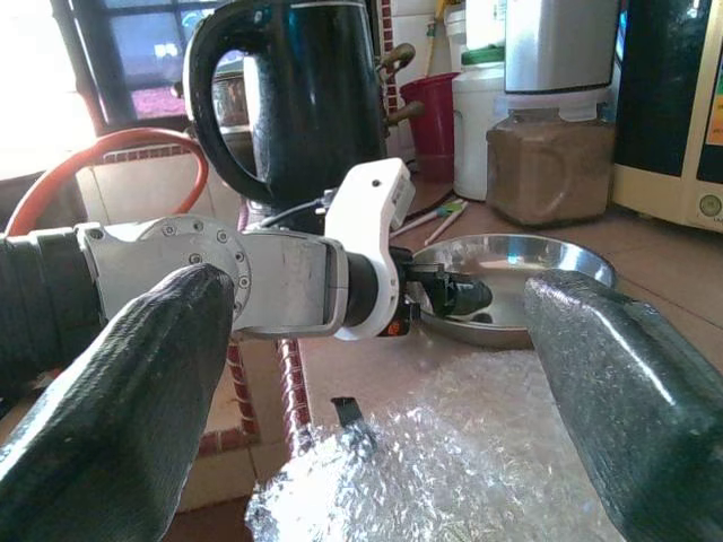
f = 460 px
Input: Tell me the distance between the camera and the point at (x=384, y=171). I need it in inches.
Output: 12.3 in
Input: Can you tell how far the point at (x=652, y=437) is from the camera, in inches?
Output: 2.4 in
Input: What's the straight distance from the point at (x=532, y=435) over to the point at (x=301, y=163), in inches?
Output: 14.5 in
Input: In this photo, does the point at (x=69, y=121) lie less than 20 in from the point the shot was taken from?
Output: no
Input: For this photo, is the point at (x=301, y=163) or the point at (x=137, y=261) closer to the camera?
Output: the point at (x=137, y=261)
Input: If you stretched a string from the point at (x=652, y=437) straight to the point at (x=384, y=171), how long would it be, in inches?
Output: 10.5 in
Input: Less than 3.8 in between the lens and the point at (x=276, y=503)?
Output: no
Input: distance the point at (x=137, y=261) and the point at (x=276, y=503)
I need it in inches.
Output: 5.0 in
